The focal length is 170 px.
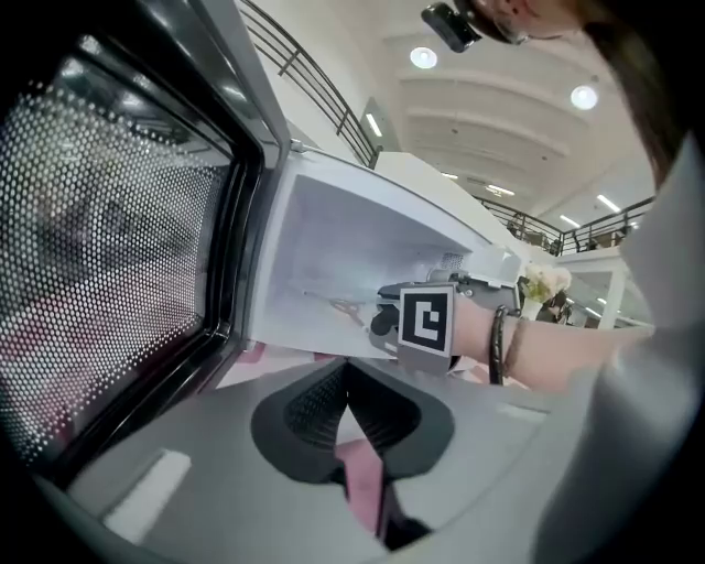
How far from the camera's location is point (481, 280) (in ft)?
0.532

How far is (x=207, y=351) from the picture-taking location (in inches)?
4.06

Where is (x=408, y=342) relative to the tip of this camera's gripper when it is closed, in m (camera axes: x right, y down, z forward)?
(0.048, 0.003, 0.032)

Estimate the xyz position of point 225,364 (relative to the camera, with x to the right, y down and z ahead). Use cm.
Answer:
(-11.4, 7.8, 12.4)

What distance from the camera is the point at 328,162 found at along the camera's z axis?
150mm

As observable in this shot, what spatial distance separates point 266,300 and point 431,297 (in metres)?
0.175

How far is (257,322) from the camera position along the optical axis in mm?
186

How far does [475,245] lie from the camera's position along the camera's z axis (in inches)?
9.04

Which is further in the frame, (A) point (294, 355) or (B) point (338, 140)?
(B) point (338, 140)

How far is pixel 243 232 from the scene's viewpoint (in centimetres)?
11.5

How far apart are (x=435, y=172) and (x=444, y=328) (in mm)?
3529

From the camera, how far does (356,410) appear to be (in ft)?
0.298

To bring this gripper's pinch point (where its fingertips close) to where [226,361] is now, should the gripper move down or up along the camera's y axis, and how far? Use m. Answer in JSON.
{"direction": "down", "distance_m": 0.024}

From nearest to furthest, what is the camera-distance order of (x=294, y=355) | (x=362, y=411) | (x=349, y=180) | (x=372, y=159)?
(x=362, y=411) → (x=349, y=180) → (x=294, y=355) → (x=372, y=159)

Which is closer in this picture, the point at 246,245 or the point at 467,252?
the point at 246,245

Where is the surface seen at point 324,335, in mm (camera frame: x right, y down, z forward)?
(-32, 77, 223)

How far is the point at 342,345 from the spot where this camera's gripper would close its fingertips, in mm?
125

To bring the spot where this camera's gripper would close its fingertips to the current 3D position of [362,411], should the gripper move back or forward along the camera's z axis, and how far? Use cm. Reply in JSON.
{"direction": "back", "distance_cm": 2.5}

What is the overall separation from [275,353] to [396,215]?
0.780 feet

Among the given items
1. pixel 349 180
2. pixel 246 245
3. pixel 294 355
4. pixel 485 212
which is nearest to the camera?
pixel 246 245

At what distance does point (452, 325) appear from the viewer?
106 millimetres

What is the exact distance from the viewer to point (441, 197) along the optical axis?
2481 millimetres

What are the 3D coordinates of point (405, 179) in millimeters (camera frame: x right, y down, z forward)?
(1088, -1883, 2695)

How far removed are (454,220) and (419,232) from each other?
0.053m

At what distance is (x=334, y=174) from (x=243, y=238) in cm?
11.1

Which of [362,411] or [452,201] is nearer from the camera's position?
[362,411]

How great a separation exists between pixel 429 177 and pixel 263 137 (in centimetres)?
342.2
